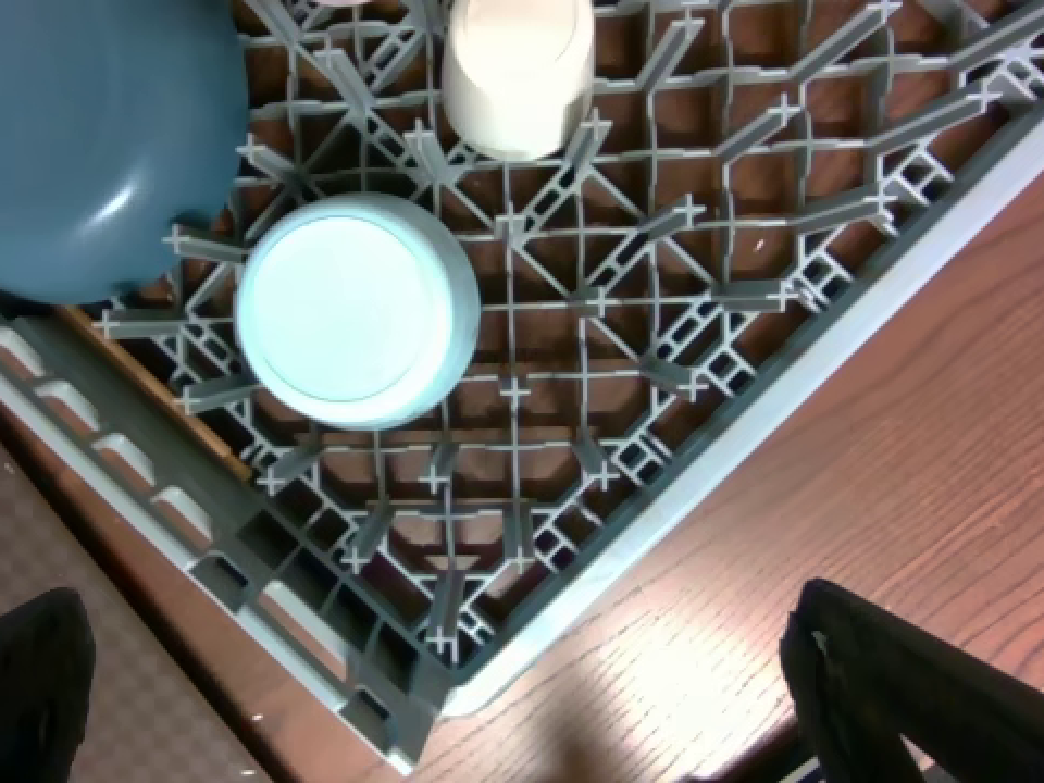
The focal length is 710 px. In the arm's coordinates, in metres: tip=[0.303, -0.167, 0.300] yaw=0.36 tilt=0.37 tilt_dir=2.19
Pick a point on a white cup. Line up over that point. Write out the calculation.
White cup: at (516, 55)
Going straight down, the gripper lands at: (483, 413)
Offset right in the picture ≈ 0.014 m
Offset up in the picture ≈ 0.155 m
Picture right, in the arm's axes = (cos(yaw), sin(yaw)) = (cos(0.36), sin(0.36)) = (0.936, 0.352)
Picture up, in the arm's axes = (-sin(yaw), cos(yaw)) = (-0.352, 0.936)
Move = offset right × picture right + offset up × picture up = 0.014 × (0.936, 0.352) + 0.155 × (-0.352, 0.936) = (-0.041, 0.150) m
Target = tip + move = (0.303, -0.167) + (-0.041, 0.150) = (0.262, -0.017) m
Distance to move = √((-0.041)² + 0.150²) = 0.156 m
Lined up already (within 0.02 m)? 0.156 ≥ 0.02, so no
